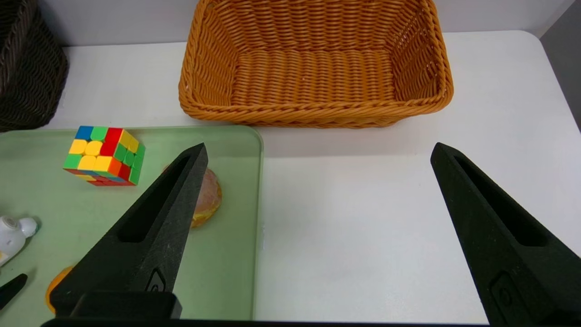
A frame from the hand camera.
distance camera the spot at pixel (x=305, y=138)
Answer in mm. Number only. 390
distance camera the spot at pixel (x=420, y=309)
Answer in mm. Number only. 299
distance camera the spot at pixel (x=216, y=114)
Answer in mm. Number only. 308
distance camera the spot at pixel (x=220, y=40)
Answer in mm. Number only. 401
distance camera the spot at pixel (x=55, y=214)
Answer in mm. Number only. 364
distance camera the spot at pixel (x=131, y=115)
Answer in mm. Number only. 421
